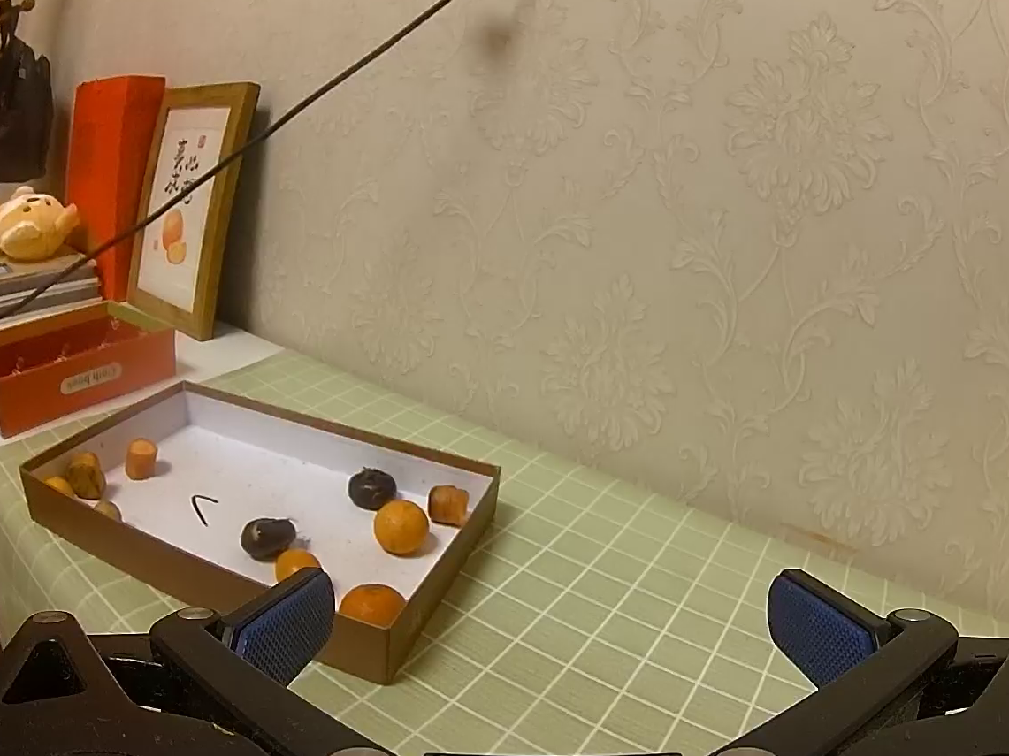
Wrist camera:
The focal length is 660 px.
Suppose the image were accidentally flipped top-to-bottom. On which side of centre would the dark round fruit at pixel x=266, y=539 then be, left or right? -> left
If this photo were turned upside down, would the dark round fruit at pixel x=266, y=539 show up to the left or right of the plush toy at pixel x=30, y=225? -> left
Which of the plush toy at pixel x=30, y=225 or the brown-orange oval fruit at pixel x=399, y=528 would a right-to-left scan of the image pass over first? -> the brown-orange oval fruit
In a re-render with exponential distance fog, which would show weaker contrast, the plush toy at pixel x=30, y=225 or the dark round fruit at pixel x=266, y=539? -> the plush toy
